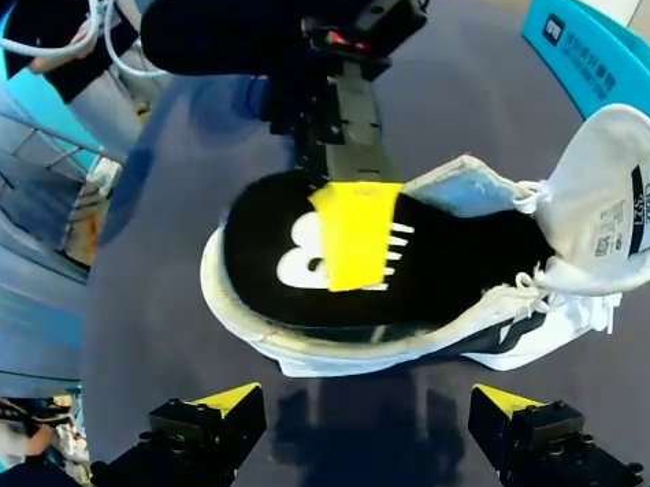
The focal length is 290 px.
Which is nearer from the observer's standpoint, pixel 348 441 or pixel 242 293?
pixel 242 293

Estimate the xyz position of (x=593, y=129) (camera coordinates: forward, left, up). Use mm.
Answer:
(67, -96, 49)

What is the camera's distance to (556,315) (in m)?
0.124

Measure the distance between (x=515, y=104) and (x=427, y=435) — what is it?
0.369 m

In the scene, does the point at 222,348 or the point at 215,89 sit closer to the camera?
the point at 222,348

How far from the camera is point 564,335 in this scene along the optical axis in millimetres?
130

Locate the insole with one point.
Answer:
(281, 263)

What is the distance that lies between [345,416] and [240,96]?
0.373 m

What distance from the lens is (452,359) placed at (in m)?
0.177

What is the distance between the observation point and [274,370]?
194 millimetres

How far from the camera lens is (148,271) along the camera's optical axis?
248 millimetres

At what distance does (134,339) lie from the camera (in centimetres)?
22.3

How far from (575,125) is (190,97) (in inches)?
21.06

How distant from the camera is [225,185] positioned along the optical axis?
27.1cm

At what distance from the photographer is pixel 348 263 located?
0.325 feet

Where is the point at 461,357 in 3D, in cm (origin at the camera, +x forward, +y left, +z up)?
(17.6, -9.6, -8.0)

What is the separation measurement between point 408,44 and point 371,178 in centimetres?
39.0
